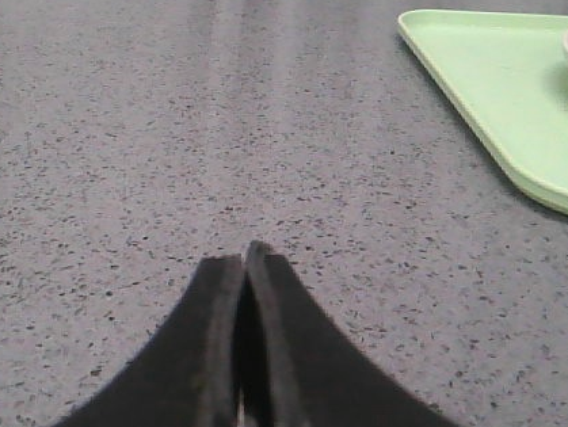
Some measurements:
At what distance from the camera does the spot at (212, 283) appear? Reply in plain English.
Estimated at 4.2 in.

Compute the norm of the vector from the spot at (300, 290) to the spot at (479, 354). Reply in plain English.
Around 5.0 in, point to point.

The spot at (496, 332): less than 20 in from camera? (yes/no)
Yes

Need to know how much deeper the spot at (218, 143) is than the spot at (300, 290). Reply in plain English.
Looks like 8.3 in.

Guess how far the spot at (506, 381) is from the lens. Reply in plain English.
8.1 in or so.

